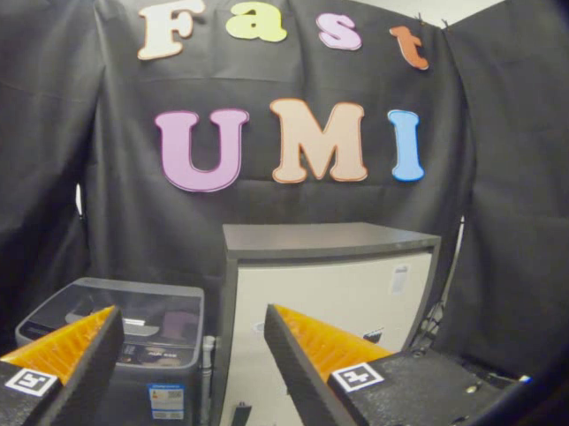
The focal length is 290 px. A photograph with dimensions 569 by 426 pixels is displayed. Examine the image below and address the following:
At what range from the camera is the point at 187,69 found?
66.8cm

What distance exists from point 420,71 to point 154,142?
95.4 cm

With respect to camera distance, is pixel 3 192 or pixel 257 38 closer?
pixel 3 192

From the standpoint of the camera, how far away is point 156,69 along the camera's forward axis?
0.649 metres

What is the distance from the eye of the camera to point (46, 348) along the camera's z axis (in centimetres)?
7.3

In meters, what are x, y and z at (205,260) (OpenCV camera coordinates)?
(-0.196, 0.142, 0.712)

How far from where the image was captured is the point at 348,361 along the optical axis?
0.321 feet

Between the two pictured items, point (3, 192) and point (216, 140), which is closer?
point (3, 192)

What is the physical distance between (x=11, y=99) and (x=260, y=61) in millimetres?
658

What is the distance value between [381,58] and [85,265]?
3.879 feet

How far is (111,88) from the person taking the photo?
0.618m

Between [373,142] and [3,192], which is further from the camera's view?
[373,142]

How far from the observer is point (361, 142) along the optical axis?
31.20 inches

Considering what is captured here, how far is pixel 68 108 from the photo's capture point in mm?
556

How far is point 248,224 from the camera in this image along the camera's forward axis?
72.8 cm

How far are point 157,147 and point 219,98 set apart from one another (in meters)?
0.224

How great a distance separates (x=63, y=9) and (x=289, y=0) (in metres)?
0.733

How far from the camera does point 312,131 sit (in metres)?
0.749

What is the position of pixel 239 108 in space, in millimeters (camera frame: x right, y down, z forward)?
(-105, -314, 706)

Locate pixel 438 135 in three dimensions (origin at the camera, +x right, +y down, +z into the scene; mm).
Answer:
(551, -279, 864)

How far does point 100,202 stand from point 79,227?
0.373 ft
